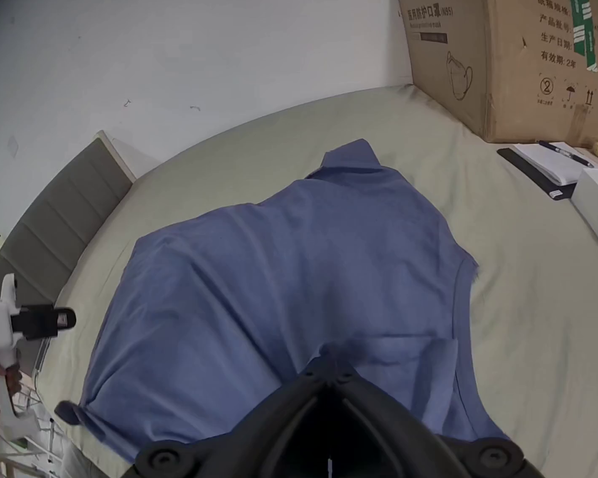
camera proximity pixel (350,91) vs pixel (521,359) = pixel (521,359)
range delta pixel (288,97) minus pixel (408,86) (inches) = 6
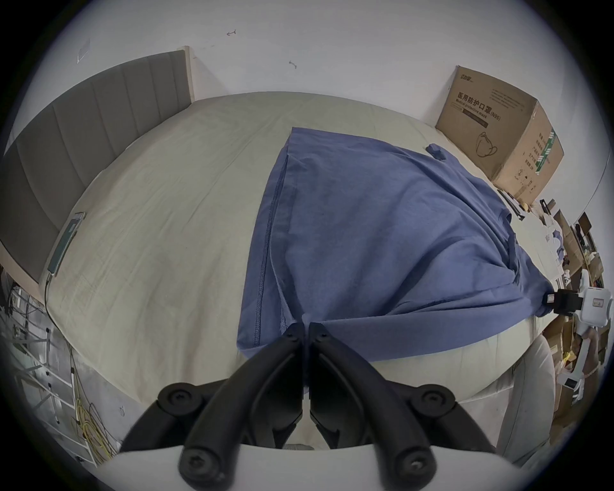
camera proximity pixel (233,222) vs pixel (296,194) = pixel (233,222)
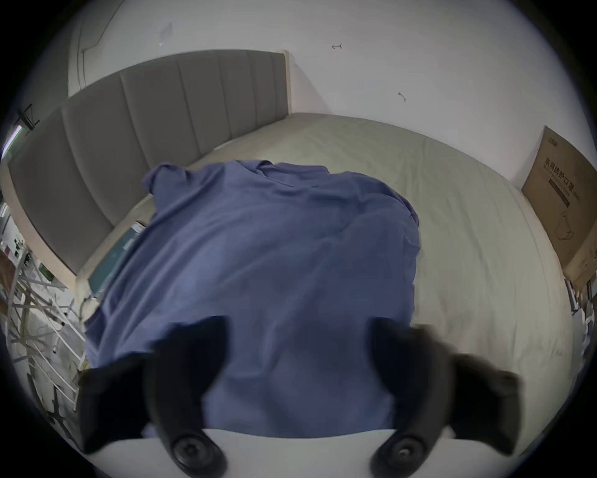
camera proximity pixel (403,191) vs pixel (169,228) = pixel (169,228)
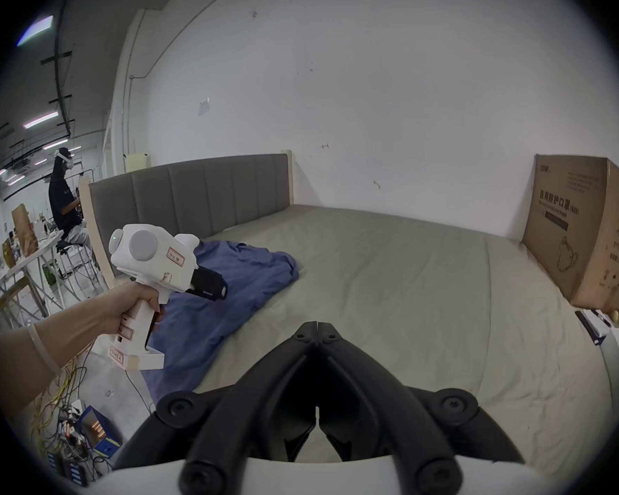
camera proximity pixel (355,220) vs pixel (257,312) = pixel (257,312)
